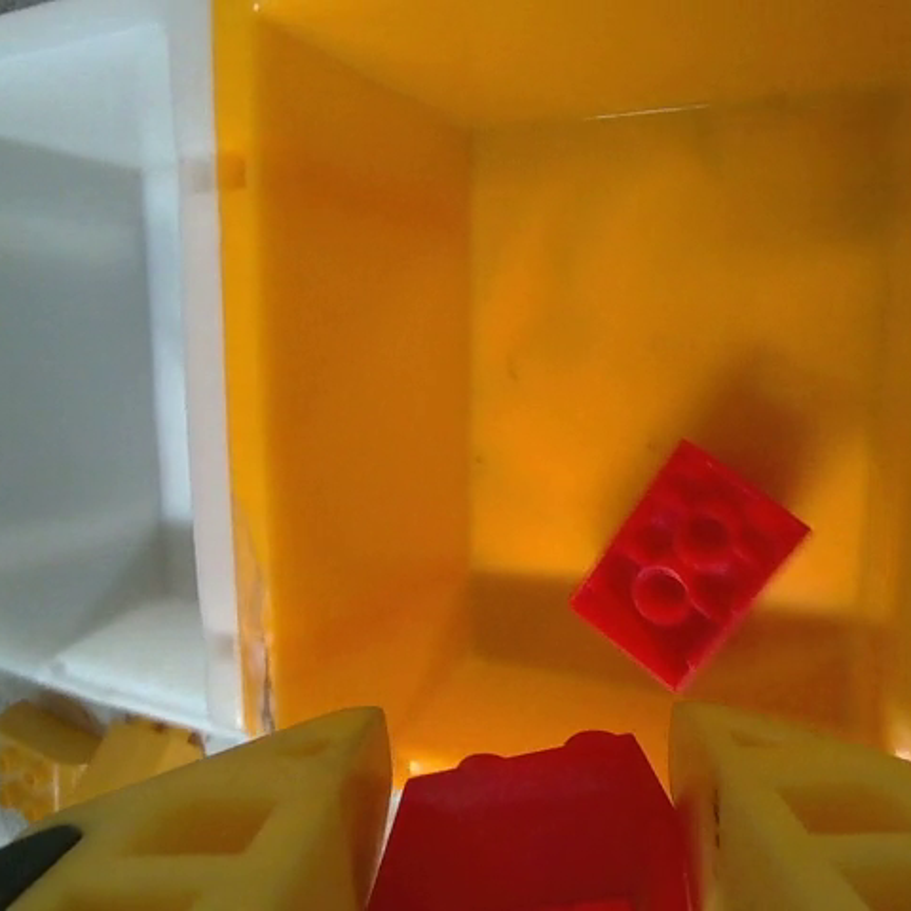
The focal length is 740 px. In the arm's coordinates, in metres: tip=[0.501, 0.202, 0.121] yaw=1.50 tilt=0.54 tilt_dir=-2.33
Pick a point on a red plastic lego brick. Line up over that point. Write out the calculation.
Red plastic lego brick: pixel (520, 843)
Going straight down, the gripper lands at: (529, 737)
Error right in the image ≈ 0.006 m
Error up in the image ≈ -0.003 m
Image right, in the arm's axes = (cos(yaw), sin(yaw)) = (cos(1.50), sin(1.50)) = (0.071, 0.997)
Image up, in the arm's axes = (-sin(yaw), cos(yaw)) = (-0.997, 0.071)
Move = error right * image right + error up * image up = 0.006 * (0.071, 0.997) + (-0.003) * (-0.997, 0.071) = (0.003, 0.006) m
Target = tip + move = (0.501, 0.202) + (0.003, 0.006) = (0.504, 0.208) m
Distance to move = sqrt(0.003^2 + 0.006^2) = 0.007 m
Lined up before the move (within 0.02 m)? 0.007 < 0.02, so yes
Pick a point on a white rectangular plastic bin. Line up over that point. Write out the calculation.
White rectangular plastic bin: pixel (42, 380)
Going straight down, the gripper lands at: (529, 737)
Error right in the image ≈ -0.183 m
Error up in the image ≈ 0.047 m
Image right, in the arm's axes = (cos(yaw), sin(yaw)) = (cos(1.50), sin(1.50)) = (0.071, 0.997)
Image up, in the arm's axes = (-sin(yaw), cos(yaw)) = (-0.997, 0.071)
Move = error right * image right + error up * image up = -0.183 * (0.071, 0.997) + 0.047 * (-0.997, 0.071) = (-0.060, -0.179) m
Target = tip + move = (0.501, 0.202) + (-0.060, -0.179) = (0.441, 0.023) m
Distance to move = sqrt((-0.060)^2 + (-0.179)^2) = 0.189 m
Lined up before the move (within 0.02 m)? 0.189 >= 0.02, so no
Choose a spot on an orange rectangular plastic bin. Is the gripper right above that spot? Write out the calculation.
Orange rectangular plastic bin: pixel (344, 380)
Going straight down, the gripper lands at: (529, 737)
Error right in the image ≈ -0.060 m
Error up in the image ≈ 0.046 m
Image right, in the arm's axes = (cos(yaw), sin(yaw)) = (cos(1.50), sin(1.50)) = (0.071, 0.997)
Image up, in the arm's axes = (-sin(yaw), cos(yaw)) = (-0.997, 0.071)
Move = error right * image right + error up * image up = -0.060 * (0.071, 0.997) + 0.046 * (-0.997, 0.071) = (-0.050, -0.057) m
Target = tip + move = (0.501, 0.202) + (-0.050, -0.057) = (0.451, 0.145) m
Distance to move = sqrt((-0.050)^2 + (-0.057)^2) = 0.076 m
Lined up (within 0.02 m)? 0.076 >= 0.02, so no
